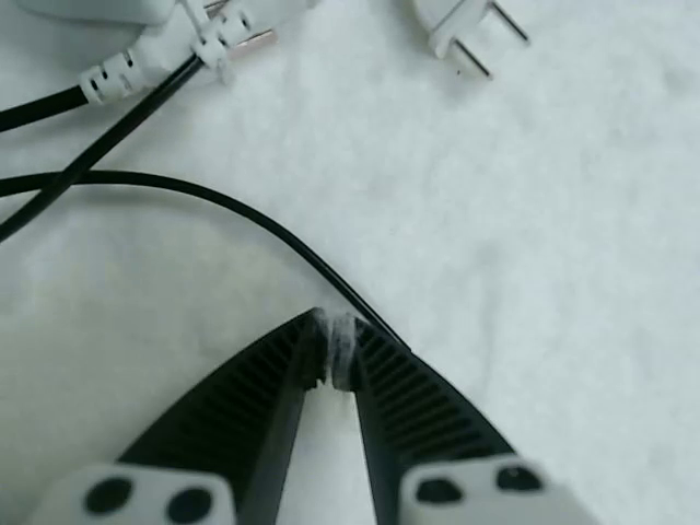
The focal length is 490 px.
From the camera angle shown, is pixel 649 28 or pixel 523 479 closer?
pixel 523 479

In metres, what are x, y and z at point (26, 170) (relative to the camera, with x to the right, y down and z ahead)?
(-0.092, -0.026, 0.136)

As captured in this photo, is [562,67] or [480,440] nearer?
[480,440]

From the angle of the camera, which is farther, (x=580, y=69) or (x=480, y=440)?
(x=580, y=69)

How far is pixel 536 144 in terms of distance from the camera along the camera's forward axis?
140 mm

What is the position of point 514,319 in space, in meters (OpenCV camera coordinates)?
(0.042, 0.016, 0.136)

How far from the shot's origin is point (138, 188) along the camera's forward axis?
136 mm

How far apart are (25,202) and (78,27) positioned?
0.167ft

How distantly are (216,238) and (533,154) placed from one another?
92 millimetres

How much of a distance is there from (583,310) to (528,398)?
2.9cm

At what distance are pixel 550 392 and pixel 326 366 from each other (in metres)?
0.061

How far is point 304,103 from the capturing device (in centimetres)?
14.0

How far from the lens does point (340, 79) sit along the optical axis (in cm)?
14.1

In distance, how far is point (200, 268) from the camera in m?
0.135

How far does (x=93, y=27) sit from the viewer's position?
13.7 centimetres

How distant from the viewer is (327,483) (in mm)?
130

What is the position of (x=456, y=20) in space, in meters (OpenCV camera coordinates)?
(0.026, -0.066, 0.134)

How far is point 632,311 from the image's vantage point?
0.136m

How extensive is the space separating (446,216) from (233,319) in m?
0.065

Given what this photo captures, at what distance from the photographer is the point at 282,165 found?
13.8cm
